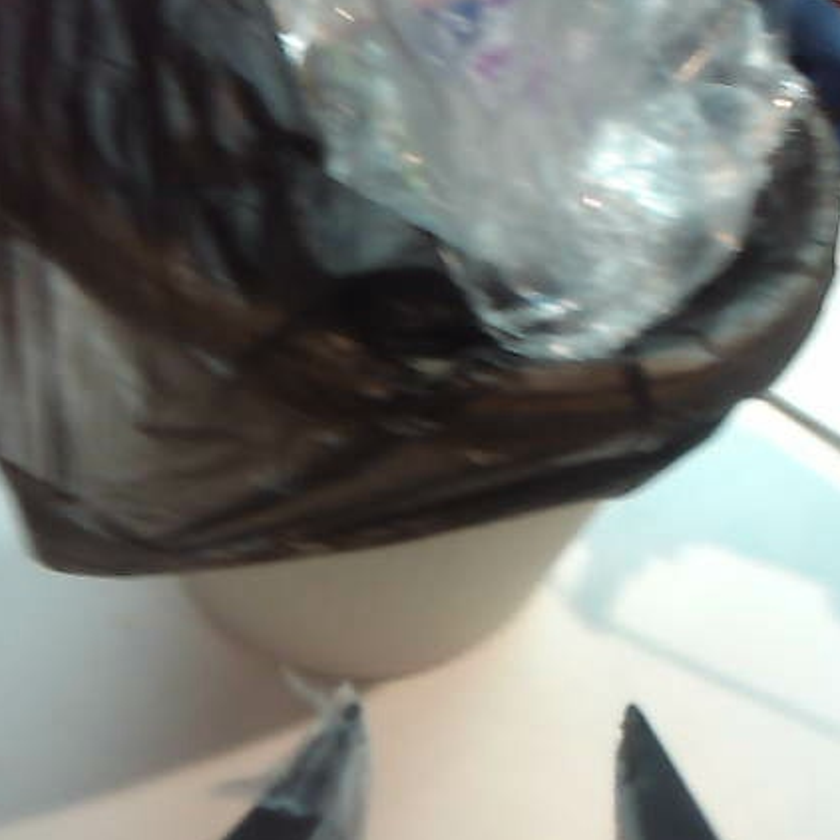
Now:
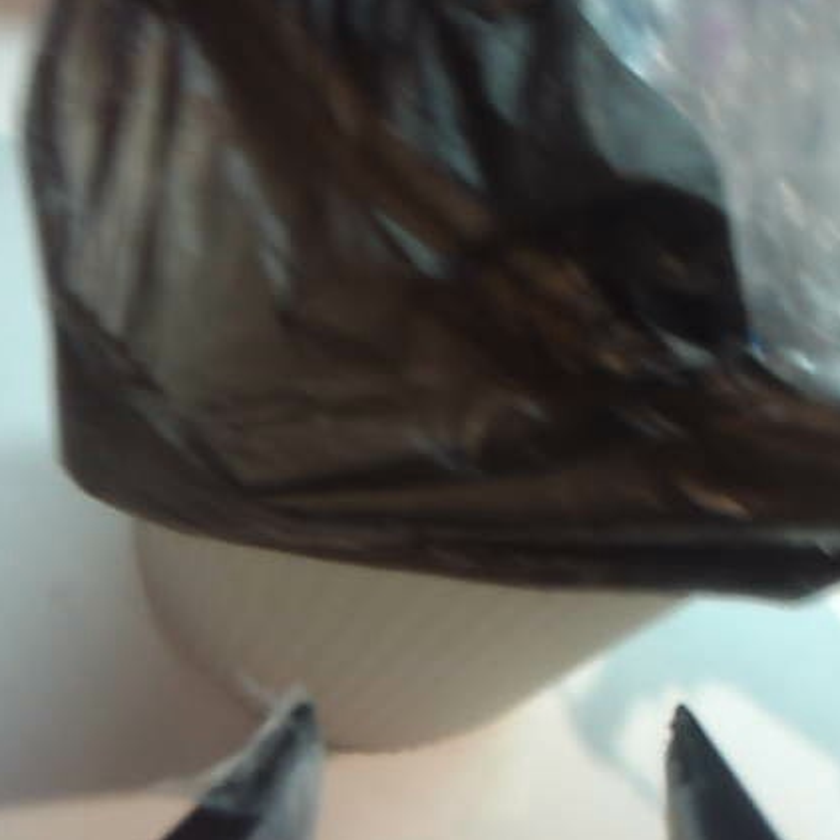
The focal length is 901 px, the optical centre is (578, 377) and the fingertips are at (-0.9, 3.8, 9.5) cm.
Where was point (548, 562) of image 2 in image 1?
[391, 526]
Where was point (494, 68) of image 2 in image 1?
[242, 223]
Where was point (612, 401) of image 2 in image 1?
[380, 419]
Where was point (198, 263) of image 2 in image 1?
[82, 407]
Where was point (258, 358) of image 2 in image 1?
[139, 456]
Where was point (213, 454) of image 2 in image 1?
[121, 528]
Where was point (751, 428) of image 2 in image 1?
[495, 405]
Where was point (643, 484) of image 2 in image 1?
[437, 460]
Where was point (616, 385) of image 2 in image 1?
[382, 408]
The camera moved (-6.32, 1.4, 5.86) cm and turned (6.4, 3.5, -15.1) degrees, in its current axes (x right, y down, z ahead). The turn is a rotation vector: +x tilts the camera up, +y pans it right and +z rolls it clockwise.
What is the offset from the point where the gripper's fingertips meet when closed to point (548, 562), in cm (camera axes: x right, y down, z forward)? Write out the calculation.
In image 1: (391, 526)
Lens distortion: small
Corrected for the turn = (391, 526) rotated by (-6.4, -3.5, 15.1) degrees = (281, 570)
Disparity in x = 281 - 548 = -267 px
Pixels from centre = 281 - 578 = -297 px
Depth = (focal length · move right - pixels from centre · move ahead) / disparity = (901 · (-6.32) - (-297) · 5.86) / (-267) = (-5694.32 - (-1740.42)) / (-267) = -3953.9 / (-267) = 14.8 cm
Right of the camera = (x - centre x) · depth / focal length = (548 - 578) · 14.8 / 901 = -0.5 cm
Down from the camera = (y - centre y) · depth / focal length = (562 - 377) · 14.8 / 901 = 3.0 cm
From the fingertips = (right, down, depth) - fingertips = (-0.5, 3.0, 14.8) - (-0.9, 3.8, 9.5) = (0.4, -0.8, 5.3) cm
Would closing now pinch that exact spot? no
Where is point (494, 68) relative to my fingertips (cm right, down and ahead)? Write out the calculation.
In image 1: (242, 223)
Lens distortion: small
Corrected for the turn = (242, 223) rotated by (-6.4, -3.5, 15.1) degrees = (225, 232)
Disparity in x = 225 - 494 = -269 px
Pixels from centre = 225 - 578 = -353 px
Depth = (focal length · move right - pixels from centre · move ahead) / disparity = (901 · (-6.32) - (-353) · 5.86) / (-269) = (-5694.32 - (-2068.58)) / (-269) = -3625.74 / (-269) = 13.5 cm
Right of the camera = (x - centre x) · depth / focal length = (494 - 578) · 13.5 / 901 = -1.3 cm
Down from the camera = (y - centre y) · depth / focal length = (68 - 377) · 13.5 / 901 = -4.6 cm
From the fingertips = (right, down, depth) - fingertips = (-1.3, -4.6, 13.5) - (-0.9, 3.8, 9.5) = (-0.4, -8.4, 4.0) cm
Would closing now pinch that exact spot? no
